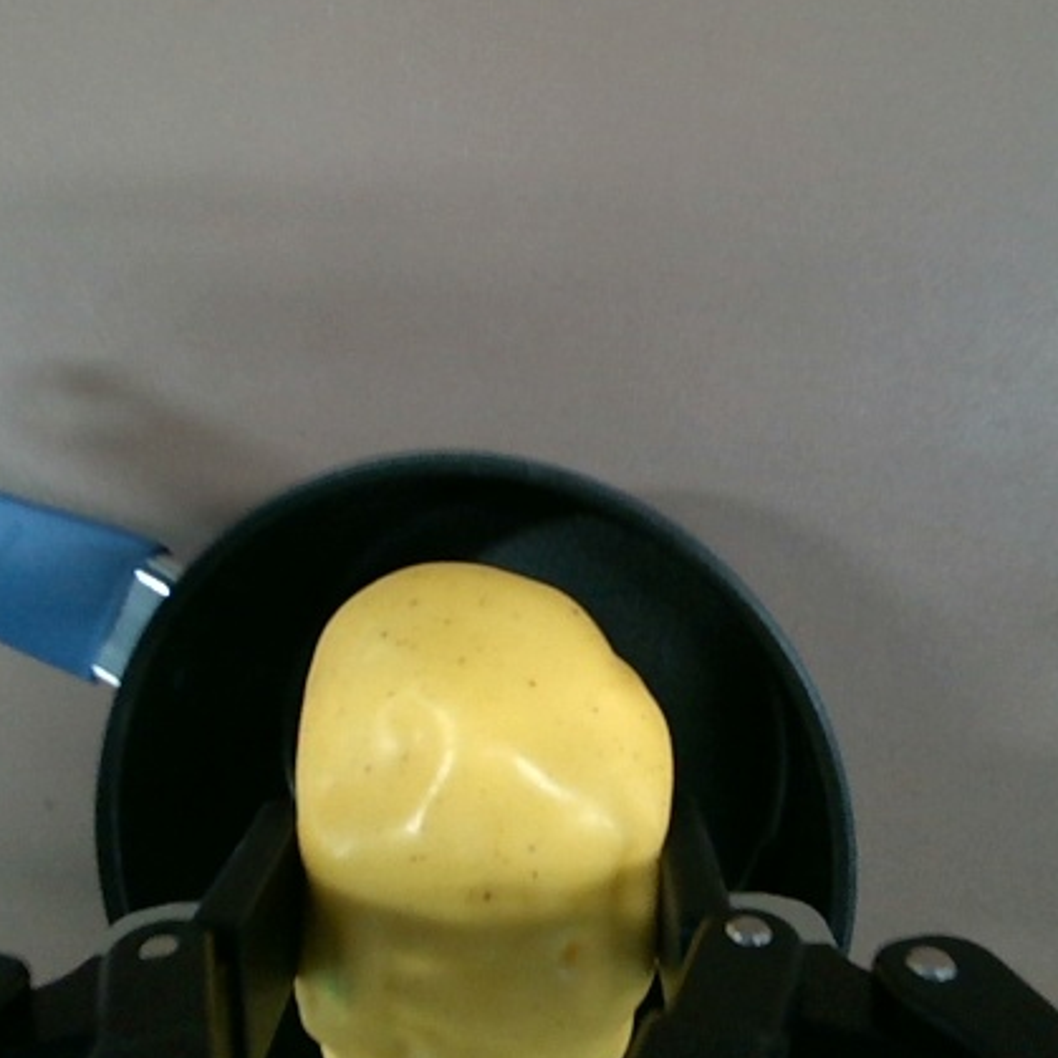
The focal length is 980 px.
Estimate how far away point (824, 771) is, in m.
0.195
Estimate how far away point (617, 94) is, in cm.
28.4
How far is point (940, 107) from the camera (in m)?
0.267
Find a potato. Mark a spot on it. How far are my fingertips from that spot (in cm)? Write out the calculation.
Where the fingertips would meet: at (479, 844), depth ≈ 16.4 cm
Potato: at (483, 756), depth ≈ 12.9 cm
Forward = object depth − fingertip depth = 12.9 − 16.4 = -3.5 cm
Right of the fingertips ≈ 0.3 cm
Down from the fingertips ≈ -2.5 cm
Total distance = √(forward² + right² + down²) = √((-3.5)² + 0.3² + (-2.5)²) = 4.3 cm
